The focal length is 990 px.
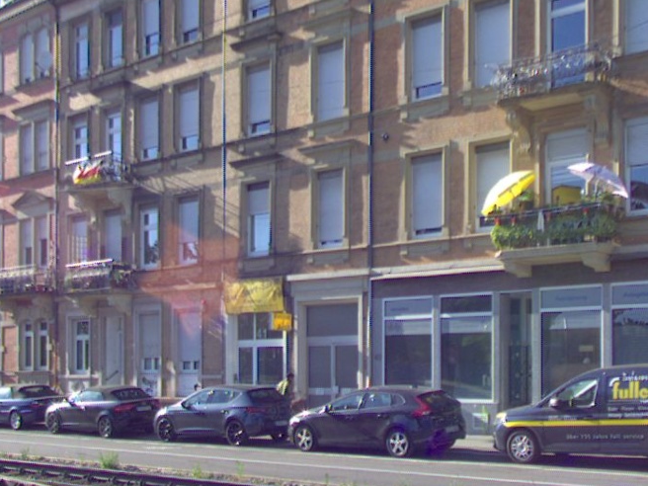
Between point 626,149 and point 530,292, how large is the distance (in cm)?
444

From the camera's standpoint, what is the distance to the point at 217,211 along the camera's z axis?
104ft

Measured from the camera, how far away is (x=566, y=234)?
74.3ft

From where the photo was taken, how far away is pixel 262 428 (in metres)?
23.5

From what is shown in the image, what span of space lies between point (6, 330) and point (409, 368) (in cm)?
1863

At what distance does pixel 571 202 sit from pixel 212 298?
42.7 ft

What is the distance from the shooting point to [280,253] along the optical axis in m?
29.6

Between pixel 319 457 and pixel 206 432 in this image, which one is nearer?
pixel 319 457

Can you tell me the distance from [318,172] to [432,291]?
5.33 metres

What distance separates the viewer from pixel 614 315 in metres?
22.8

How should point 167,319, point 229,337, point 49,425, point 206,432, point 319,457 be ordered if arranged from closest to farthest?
1. point 319,457
2. point 206,432
3. point 49,425
4. point 229,337
5. point 167,319

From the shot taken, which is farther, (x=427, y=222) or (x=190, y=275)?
(x=190, y=275)

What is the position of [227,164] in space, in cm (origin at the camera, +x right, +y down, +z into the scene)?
(-302, -235, 3129)

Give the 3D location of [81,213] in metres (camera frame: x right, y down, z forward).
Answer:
(-8.92, -1.01, 36.28)

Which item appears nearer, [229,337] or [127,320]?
[229,337]

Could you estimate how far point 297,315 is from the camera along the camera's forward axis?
2890cm

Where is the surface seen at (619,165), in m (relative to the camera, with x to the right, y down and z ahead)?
(6.75, -1.68, 23.05)

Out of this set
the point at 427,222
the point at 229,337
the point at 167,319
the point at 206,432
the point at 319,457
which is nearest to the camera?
the point at 319,457

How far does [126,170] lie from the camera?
114ft

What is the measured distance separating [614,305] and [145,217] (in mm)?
17726

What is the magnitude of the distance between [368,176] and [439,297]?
404 centimetres

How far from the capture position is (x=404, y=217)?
2680 centimetres

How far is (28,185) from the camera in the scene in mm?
38884
